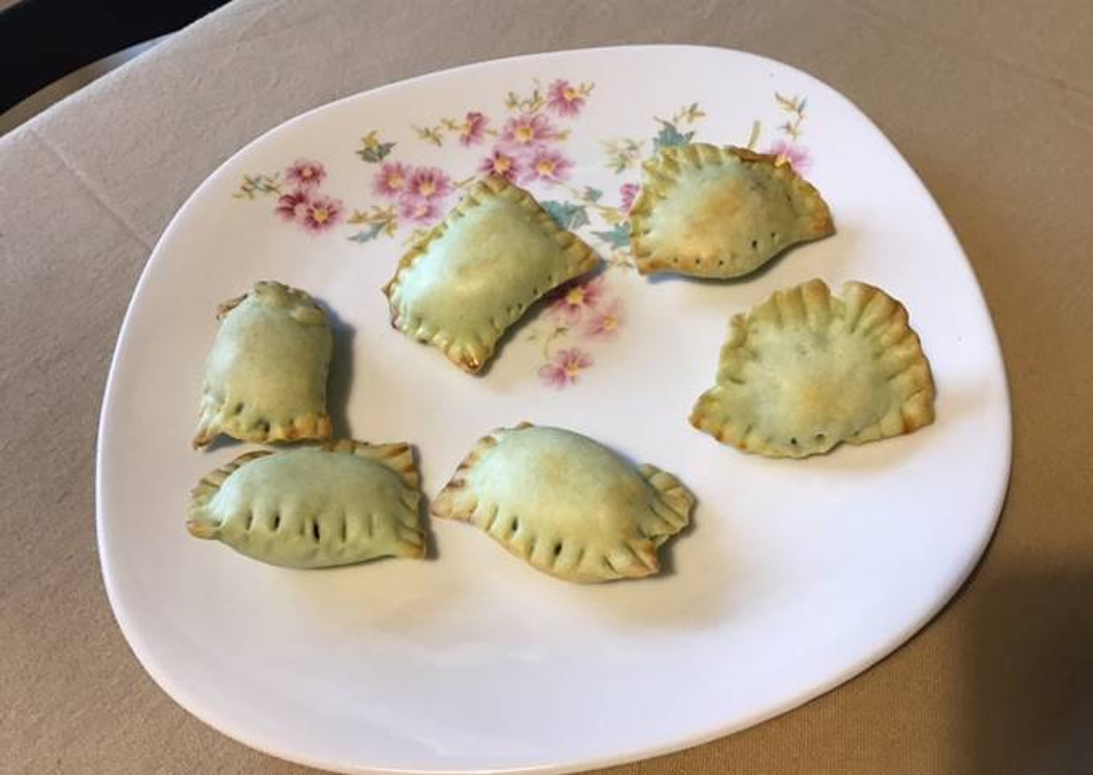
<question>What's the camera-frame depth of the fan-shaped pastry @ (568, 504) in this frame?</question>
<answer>About 395 mm</answer>
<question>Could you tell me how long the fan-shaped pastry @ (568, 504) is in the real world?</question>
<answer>About 65 mm</answer>
